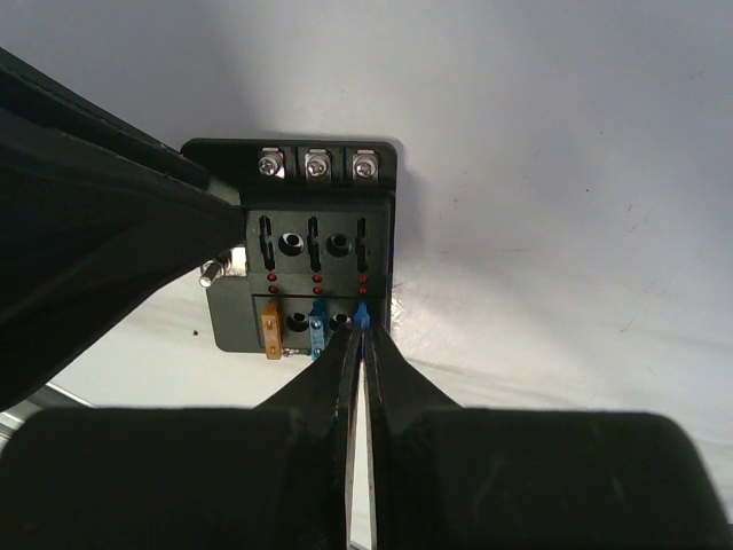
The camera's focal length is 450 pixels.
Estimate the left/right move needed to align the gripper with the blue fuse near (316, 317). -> 1.2 cm left
